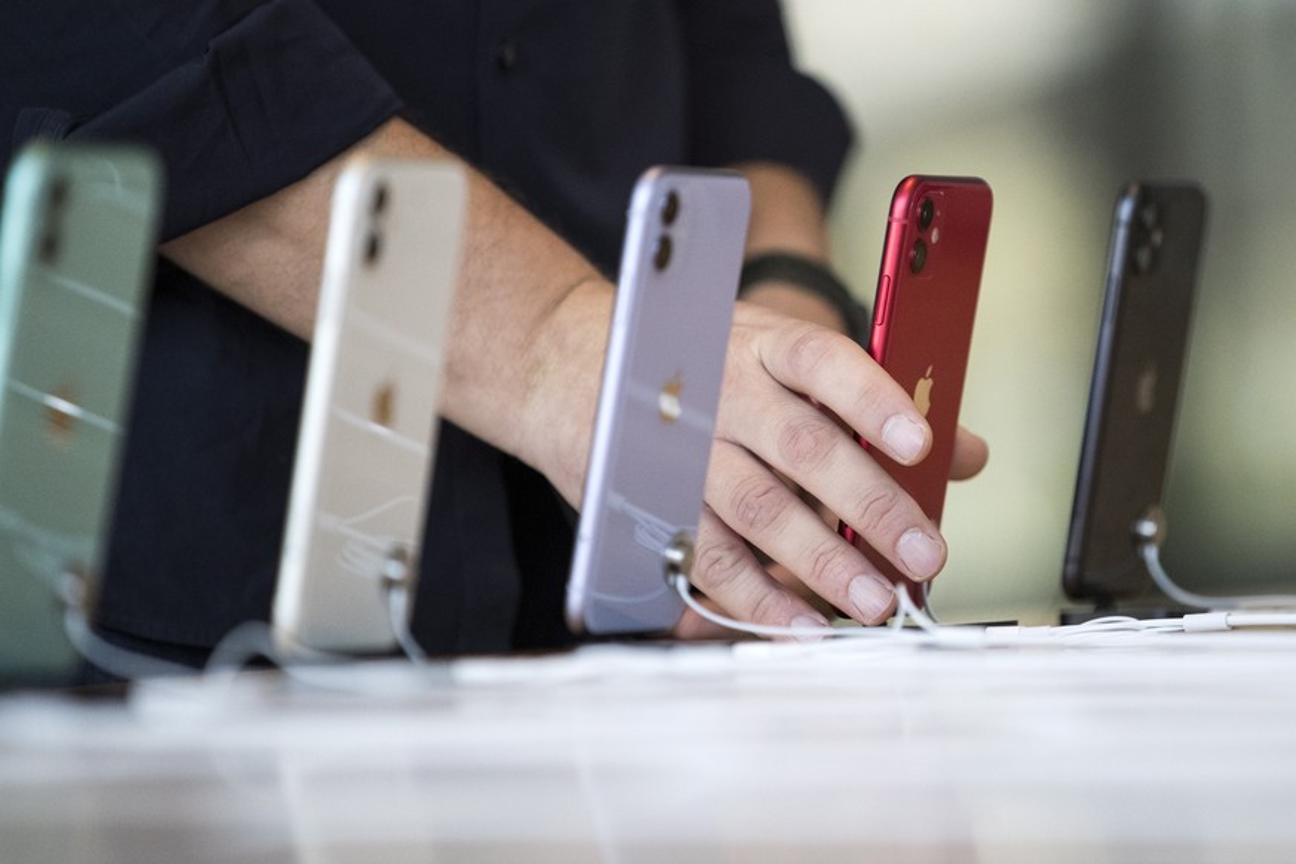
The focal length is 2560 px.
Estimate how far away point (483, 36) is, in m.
1.065
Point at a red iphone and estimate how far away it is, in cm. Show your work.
Location: (927, 324)
Edges: (915, 600), (941, 178)
Size in pixels = sqrt((941 - 915)**2 + (600 - 178)**2) = 423 px
Real size ~ 15.0 cm
Distance = focal length * real size / size in pixels = 2560 * 15.0 / 423 = 90.8 cm
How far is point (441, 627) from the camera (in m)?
1.043
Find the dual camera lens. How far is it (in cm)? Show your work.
Location: (54, 220)
Edges: (46, 263), (61, 177)
Size in pixels = sqrt((61 - 46)**2 + (263 - 177)**2) = 87 px
Real size ~ 2.5 cm
Distance = focal length * real size / size in pixels = 2560 * 2.5 / 87 = 73.6 cm
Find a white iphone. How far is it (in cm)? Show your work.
Location: (371, 404)
Edges: (331, 649), (407, 164)
Size in pixels = sqrt((407 - 331)**2 + (649 - 164)**2) = 491 px
Real size ~ 14.6 cm
Distance = focal length * real size / size in pixels = 2560 * 14.6 / 491 = 76.1 cm
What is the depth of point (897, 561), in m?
0.879
